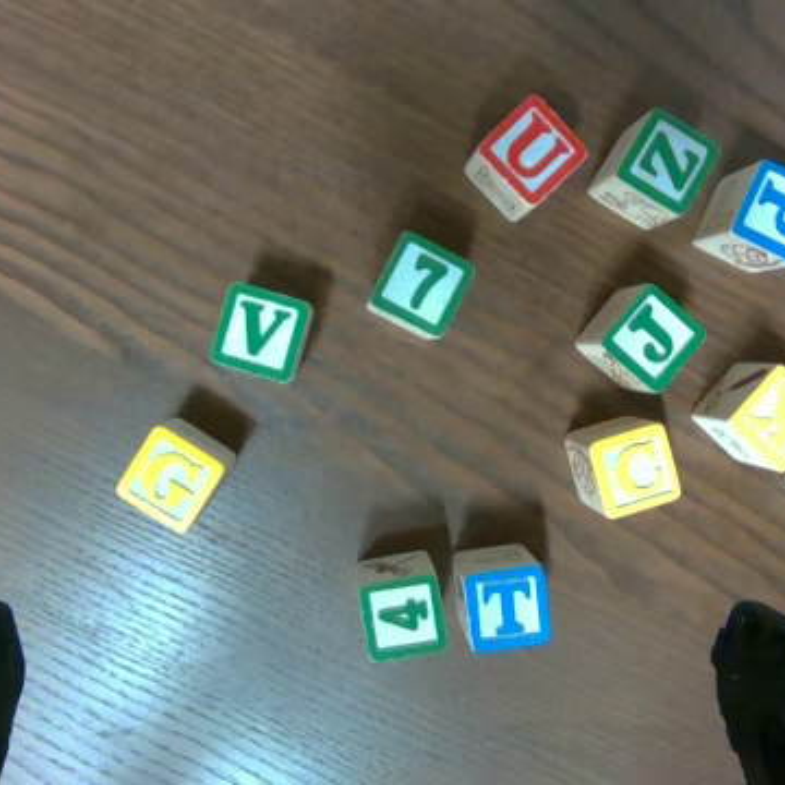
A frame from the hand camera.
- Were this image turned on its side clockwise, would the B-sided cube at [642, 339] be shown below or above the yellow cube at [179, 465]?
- Below.
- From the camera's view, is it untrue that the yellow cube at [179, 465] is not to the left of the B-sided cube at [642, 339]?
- Yes.
